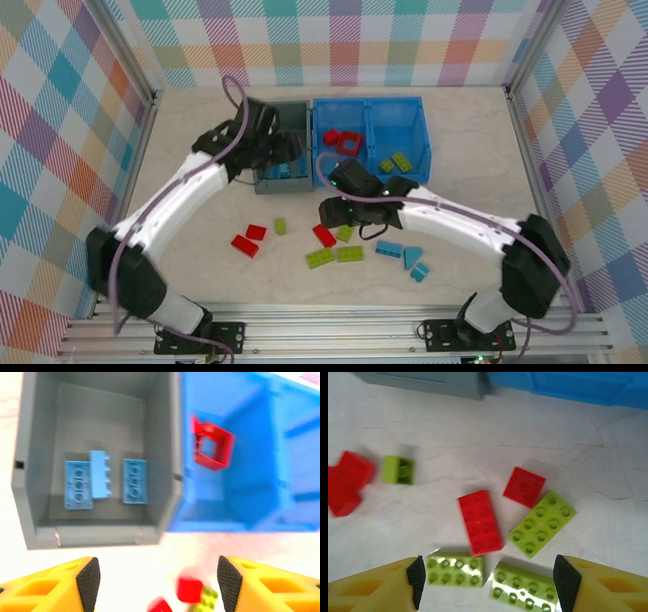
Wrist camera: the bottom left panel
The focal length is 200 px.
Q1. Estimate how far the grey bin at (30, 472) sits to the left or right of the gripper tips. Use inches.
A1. left: 4.5 inches

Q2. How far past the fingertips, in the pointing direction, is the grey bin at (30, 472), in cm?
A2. 9.5 centimeters

